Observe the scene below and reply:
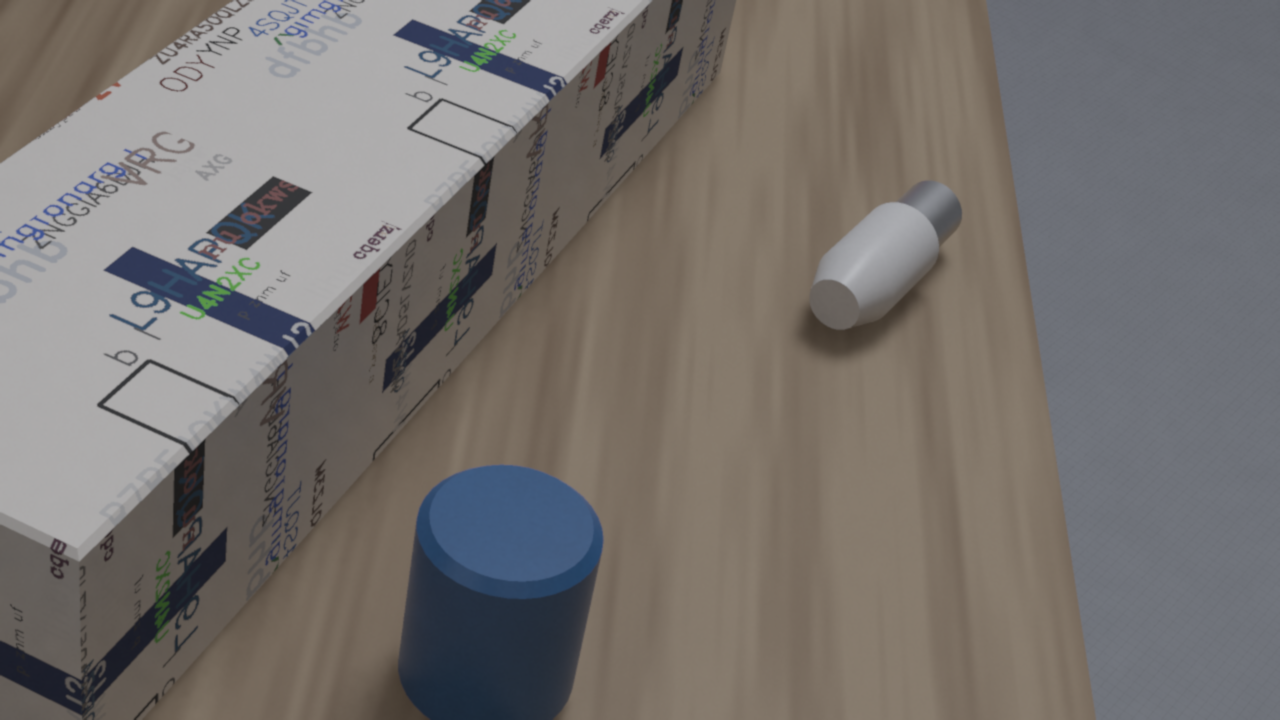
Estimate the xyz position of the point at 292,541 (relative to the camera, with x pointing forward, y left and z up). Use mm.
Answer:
(257, 45, -24)

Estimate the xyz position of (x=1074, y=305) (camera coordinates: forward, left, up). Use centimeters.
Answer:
(200.0, -43.8, 5.5)

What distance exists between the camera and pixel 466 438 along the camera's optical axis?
282 millimetres

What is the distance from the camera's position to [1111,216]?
2140mm

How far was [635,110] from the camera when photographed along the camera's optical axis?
32.7cm

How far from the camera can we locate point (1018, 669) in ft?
0.868

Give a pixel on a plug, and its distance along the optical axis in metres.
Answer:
(884, 256), 0.311 metres

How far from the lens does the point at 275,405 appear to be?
234 millimetres

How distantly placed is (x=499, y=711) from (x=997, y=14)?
231.6cm

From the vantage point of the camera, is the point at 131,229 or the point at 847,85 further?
the point at 847,85

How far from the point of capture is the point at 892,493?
288mm

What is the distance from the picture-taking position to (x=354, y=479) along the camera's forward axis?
270 mm

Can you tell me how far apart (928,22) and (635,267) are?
0.113 meters

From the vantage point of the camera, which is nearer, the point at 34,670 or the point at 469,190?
the point at 34,670

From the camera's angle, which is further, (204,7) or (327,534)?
(204,7)

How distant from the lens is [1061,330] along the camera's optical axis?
6.440 ft

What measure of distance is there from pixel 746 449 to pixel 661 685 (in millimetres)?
49

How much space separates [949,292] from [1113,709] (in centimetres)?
132.2
